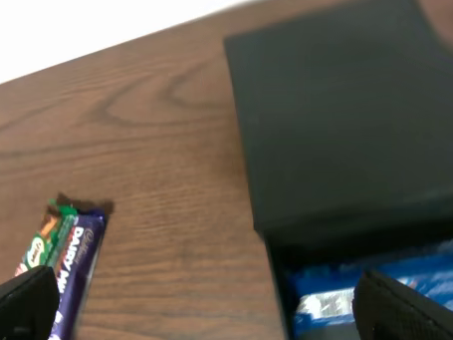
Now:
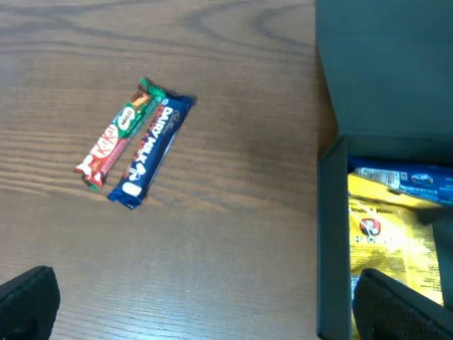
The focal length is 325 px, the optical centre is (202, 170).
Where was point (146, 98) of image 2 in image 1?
[55, 222]
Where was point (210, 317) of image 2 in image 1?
out of view
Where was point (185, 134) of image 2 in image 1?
[108, 251]
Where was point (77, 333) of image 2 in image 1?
out of view
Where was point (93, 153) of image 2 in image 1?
hidden
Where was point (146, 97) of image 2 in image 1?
[54, 220]
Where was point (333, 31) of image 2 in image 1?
[250, 80]
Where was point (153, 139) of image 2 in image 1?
[66, 272]
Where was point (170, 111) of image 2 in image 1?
[81, 231]
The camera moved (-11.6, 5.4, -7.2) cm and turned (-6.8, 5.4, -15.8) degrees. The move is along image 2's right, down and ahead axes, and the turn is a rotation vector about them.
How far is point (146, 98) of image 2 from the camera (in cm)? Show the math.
Match in image 1: (55, 222)
Lens distortion: small
With the camera's turn undone = (55, 222) rotated by (6.8, -5.4, 15.8) degrees = (14, 137)
Shift in x = 14 - 146 = -132 px
Pixels from centre = 14 - 202 = -188 px
Depth = (focal length * move right - pixels from centre * move ahead) / shift = (325 * (-11.6) - (-188) * (-7.2)) / (-132) = (-3770 - 1353.6) / (-132) = -5123.6 / (-132) = 38.8 cm
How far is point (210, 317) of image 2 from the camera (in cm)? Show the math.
Match in image 1: out of view, so can't triangulate
Depth by eye: about 32.7 cm
